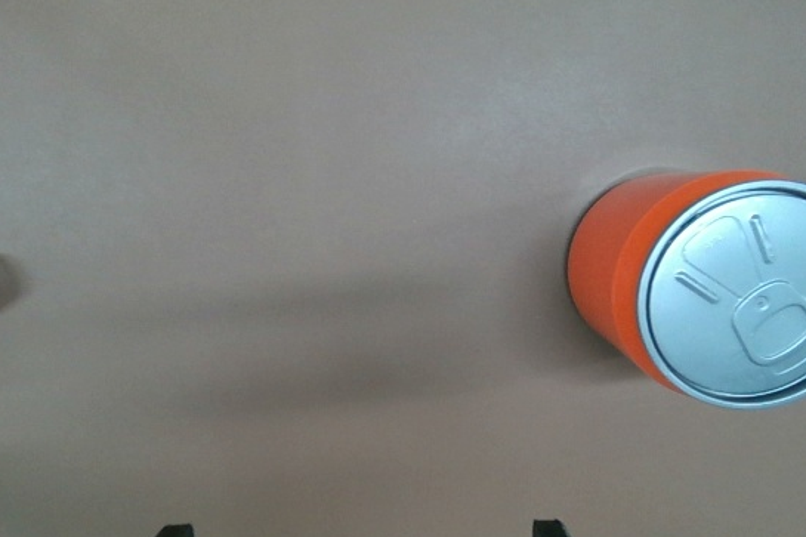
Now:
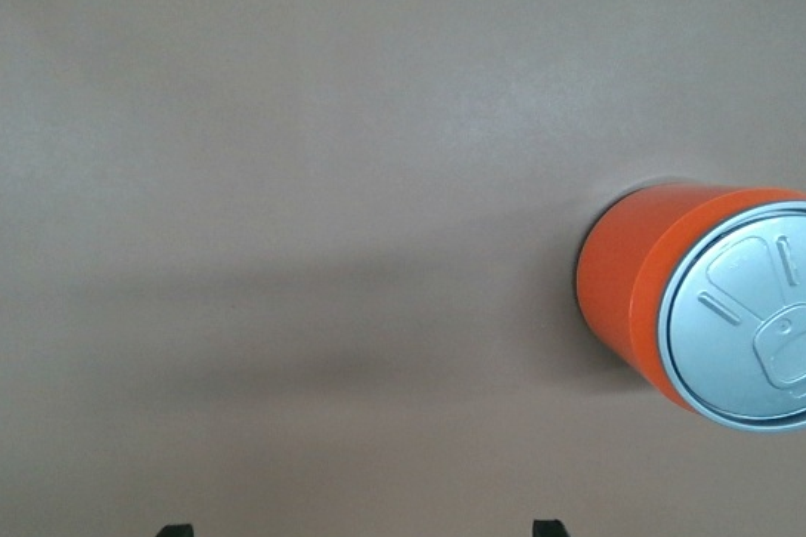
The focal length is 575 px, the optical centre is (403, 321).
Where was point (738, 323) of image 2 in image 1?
[716, 301]
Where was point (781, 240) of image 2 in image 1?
[754, 219]
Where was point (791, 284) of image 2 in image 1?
[766, 262]
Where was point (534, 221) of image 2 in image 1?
[525, 214]
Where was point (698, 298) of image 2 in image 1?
[676, 277]
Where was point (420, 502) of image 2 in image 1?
[422, 494]
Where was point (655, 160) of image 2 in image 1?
[642, 151]
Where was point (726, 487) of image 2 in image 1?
[726, 475]
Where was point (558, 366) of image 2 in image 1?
[553, 356]
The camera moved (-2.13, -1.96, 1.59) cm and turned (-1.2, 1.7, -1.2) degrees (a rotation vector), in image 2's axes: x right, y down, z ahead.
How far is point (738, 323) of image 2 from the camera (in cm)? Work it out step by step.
Same point in image 1: (716, 301)
Lens distortion: small
Corrected for the turn = (716, 301) rotated by (1.2, -1.7, 1.2) degrees = (695, 296)
Parallax in x = 695 - 738 = -43 px
Pixels from centre = 695 - 403 = 292 px
Depth = (focal length * move right - pixels from centre * move ahead) / parallax = (575 * (-2.13) - 292 * 1.59) / (-43) = (-1224.75 - 464.28) / (-43) = -1689.03 / (-43) = 39.3 cm
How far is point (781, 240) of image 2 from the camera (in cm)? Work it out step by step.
Same point in image 1: (754, 219)
Lens distortion: small
Corrected for the turn = (754, 219) rotated by (1.2, -1.7, 1.2) degrees = (734, 216)
Parallax in x = 734 - 781 = -47 px
Pixels from centre = 734 - 403 = 331 px
Depth = (focal length * move right - pixels from centre * move ahead) / parallax = (575 * (-2.13) - 331 * 1.59) / (-47) = (-1224.75 - 526.29) / (-47) = -1751.04 / (-47) = 37.3 cm
